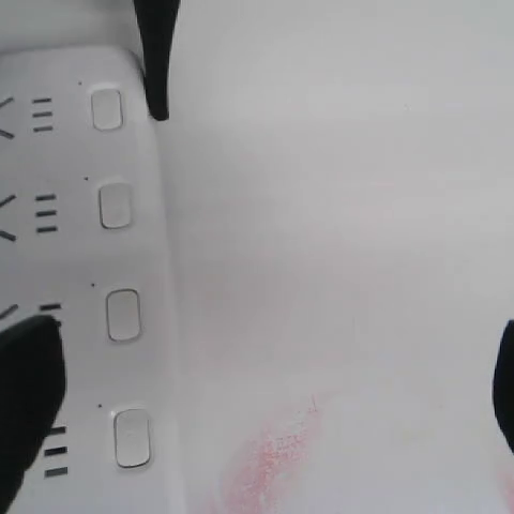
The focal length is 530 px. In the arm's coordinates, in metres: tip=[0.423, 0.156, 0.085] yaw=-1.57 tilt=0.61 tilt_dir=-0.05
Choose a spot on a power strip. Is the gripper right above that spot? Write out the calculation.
Power strip: pixel (65, 238)
Where the gripper would land: (262, 376)
Offset right in the picture: about -0.076 m
Offset up in the picture: about 0.050 m
Picture right, in the arm's axes = (cos(yaw), sin(yaw)) = (cos(-1.57), sin(-1.57)) = (0.001, -1.000)
Picture up, in the arm's axes = (-sin(yaw), cos(yaw)) = (1.000, 0.001)
Move = offset right * picture right + offset up * picture up = -0.076 * (0.001, -1.000) + 0.050 * (1.000, 0.001) = (0.050, 0.076) m
Target = tip + move = (0.423, 0.156) + (0.050, 0.076) = (0.473, 0.232) m
Length of the move = sqrt(0.050^2 + 0.076^2) = 0.091 m
Lined up (within 0.02 m)? 0.091 >= 0.02, so no
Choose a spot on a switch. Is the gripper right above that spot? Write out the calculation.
Switch: pixel (122, 302)
Where the gripper would land: (262, 376)
Offset right in the picture: about -0.053 m
Offset up in the picture: about 0.026 m
Picture right, in the arm's axes = (cos(yaw), sin(yaw)) = (cos(-1.57), sin(-1.57)) = (0.001, -1.000)
Picture up, in the arm's axes = (-sin(yaw), cos(yaw)) = (1.000, 0.001)
Move = offset right * picture right + offset up * picture up = -0.053 * (0.001, -1.000) + 0.026 * (1.000, 0.001) = (0.026, 0.053) m
Target = tip + move = (0.423, 0.156) + (0.026, 0.053) = (0.449, 0.209) m
Length of the move = sqrt(0.026^2 + 0.053^2) = 0.059 m
Lined up (within 0.02 m)? 0.059 >= 0.02, so no
